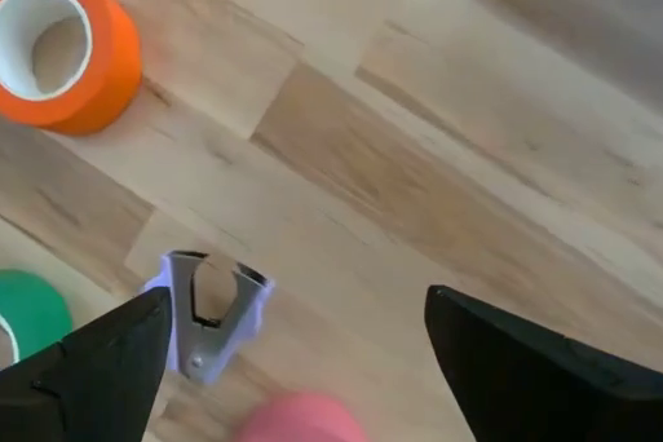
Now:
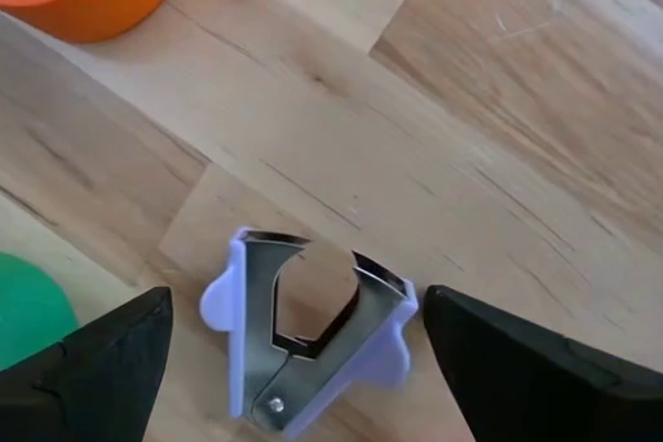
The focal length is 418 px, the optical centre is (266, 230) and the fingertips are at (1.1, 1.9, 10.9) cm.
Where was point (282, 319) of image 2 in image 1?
[198, 305]
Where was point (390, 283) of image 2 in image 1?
[254, 278]
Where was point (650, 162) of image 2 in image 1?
[417, 201]
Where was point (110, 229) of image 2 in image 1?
[91, 252]
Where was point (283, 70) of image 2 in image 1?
[197, 150]
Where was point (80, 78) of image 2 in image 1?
[71, 157]
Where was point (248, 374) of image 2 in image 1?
[179, 342]
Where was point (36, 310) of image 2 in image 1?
[45, 306]
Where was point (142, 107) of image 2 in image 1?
[111, 174]
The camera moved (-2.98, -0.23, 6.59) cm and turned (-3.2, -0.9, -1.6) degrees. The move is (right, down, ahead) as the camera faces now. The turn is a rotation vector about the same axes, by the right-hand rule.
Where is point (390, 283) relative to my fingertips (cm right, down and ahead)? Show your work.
In image 1: (254, 278)
Lens distortion: small
Without the rotation = (254, 278) rotated by (3.2, 0.9, 1.6) degrees = (260, 254)
Parallax in x = 260 - 390 = -130 px
Pixels from centre = 260 - 266 = -6 px
Depth = (focal length * move right - pixels from centre * move ahead) / parallax = (418 * (-2.98) - (-6) * 6.59) / (-130) = (-1245.64 - (-39.54)) / (-130) = -1206.1 / (-130) = 9.3 cm
Right of the camera = (x - centre x) * depth / focal length = (390 - 266) * 9.3 / 418 = 2.8 cm
Down from the camera = (y - centre y) * depth / focal length = (283 - 230) * 9.3 / 418 = 1.2 cm
Offset = (right, down, depth) - fingertips = (2.8, 1.2, 9.3) - (1.1, 1.9, 10.9) = (1.7, -0.7, -1.6) cm
Is that point where the fingertips would close? maybe
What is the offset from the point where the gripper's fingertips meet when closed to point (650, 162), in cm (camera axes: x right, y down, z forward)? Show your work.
In image 1: (417, 201)
Lens distortion: small
Without the rotation = (417, 201) rotated by (3.2, 0.9, 1.6) degrees = (426, 182)
Parallax in x = 426 - 650 = -224 px
Pixels from centre = 426 - 266 = 160 px
Depth = (focal length * move right - pixels from centre * move ahead) / parallax = (418 * (-2.98) - 160 * 6.59) / (-224) = (-1245.64 - 1054.4) / (-224) = -2300.04 / (-224) = 10.3 cm
Right of the camera = (x - centre x) * depth / focal length = (650 - 266) * 10.3 / 418 = 9.5 cm
Down from the camera = (y - centre y) * depth / focal length = (162 - 230) * 10.3 / 418 = -1.7 cm
Offset = (right, down, depth) - fingertips = (9.5, -1.7, 10.3) - (1.1, 1.9, 10.9) = (8.4, -3.6, -0.6) cm
Is that point where the fingertips would close? no
